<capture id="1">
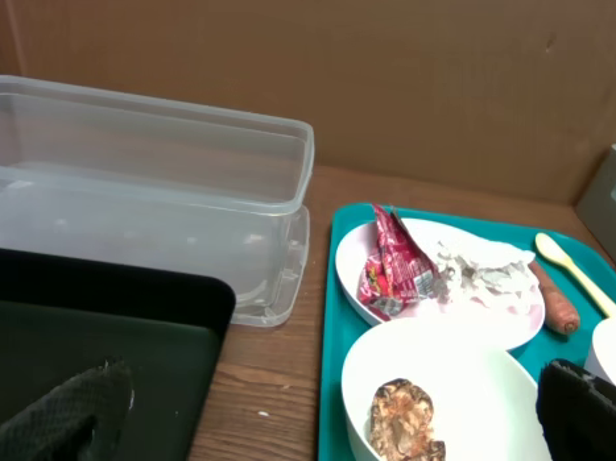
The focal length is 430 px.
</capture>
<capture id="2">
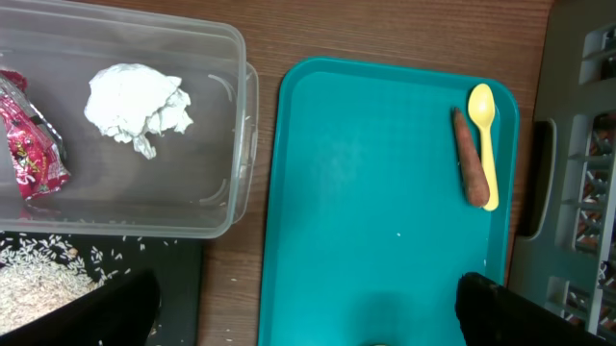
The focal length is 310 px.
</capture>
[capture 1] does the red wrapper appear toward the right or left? right
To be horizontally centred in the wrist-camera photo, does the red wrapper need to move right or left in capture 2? right
